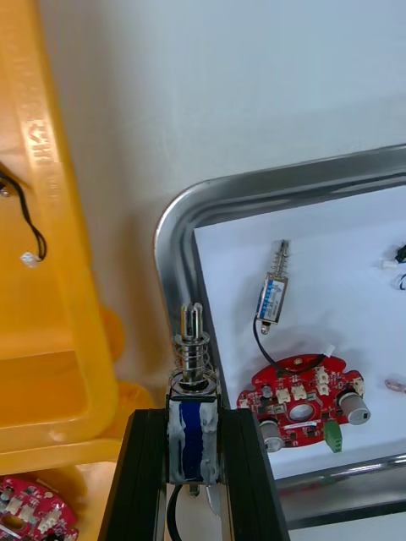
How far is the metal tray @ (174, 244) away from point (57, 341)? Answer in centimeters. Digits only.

11.3

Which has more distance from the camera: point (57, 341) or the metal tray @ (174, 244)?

point (57, 341)

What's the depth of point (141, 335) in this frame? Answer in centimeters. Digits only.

23.1

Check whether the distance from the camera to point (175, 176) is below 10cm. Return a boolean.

False

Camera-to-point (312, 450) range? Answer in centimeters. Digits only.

26.0

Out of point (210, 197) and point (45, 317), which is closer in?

point (210, 197)

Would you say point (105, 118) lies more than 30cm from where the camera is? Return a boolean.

False

